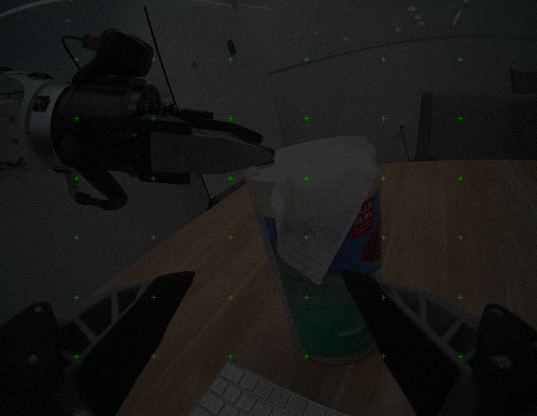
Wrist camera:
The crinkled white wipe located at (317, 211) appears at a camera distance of 14.6 cm.
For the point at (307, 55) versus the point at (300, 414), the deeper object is the point at (307, 55).
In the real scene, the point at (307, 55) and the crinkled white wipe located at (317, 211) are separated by 261.8 cm, point to point.
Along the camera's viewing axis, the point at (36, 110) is 15.1 cm out.
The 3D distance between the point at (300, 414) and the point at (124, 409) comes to 20.5 cm.
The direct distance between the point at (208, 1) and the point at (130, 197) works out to 200.8 cm.
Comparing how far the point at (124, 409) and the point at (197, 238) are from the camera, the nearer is the point at (124, 409).
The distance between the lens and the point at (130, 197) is 165.4 cm.
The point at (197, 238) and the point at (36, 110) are 45.1 cm apart.
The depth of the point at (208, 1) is 206.2 cm.
